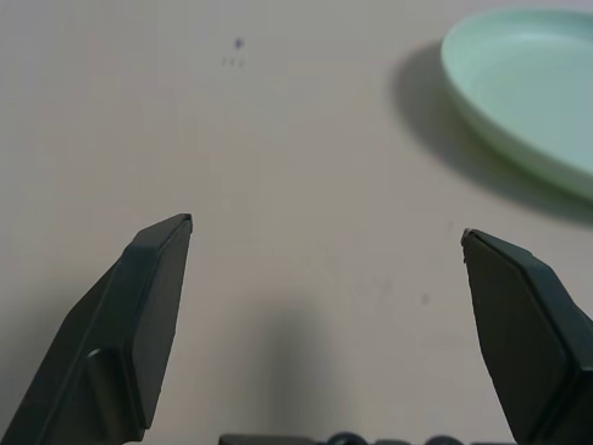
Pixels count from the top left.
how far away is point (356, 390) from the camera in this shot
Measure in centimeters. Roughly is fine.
16 cm
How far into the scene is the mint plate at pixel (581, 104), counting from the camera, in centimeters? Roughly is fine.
27 cm
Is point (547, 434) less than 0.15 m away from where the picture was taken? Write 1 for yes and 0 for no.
1
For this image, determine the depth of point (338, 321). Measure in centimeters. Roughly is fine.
18 cm
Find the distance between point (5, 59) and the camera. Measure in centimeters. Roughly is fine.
31 cm
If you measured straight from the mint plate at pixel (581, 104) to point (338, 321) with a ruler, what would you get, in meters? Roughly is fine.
0.20 m
